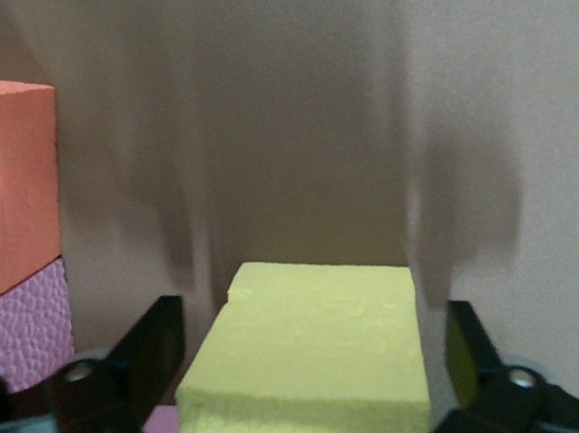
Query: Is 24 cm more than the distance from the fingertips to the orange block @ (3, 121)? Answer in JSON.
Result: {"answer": true}
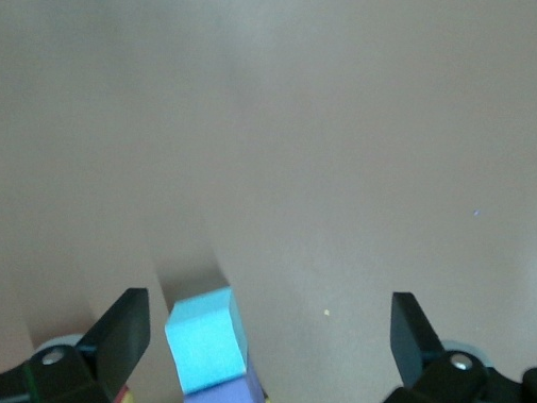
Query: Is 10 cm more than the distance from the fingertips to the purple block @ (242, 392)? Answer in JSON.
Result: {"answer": false}
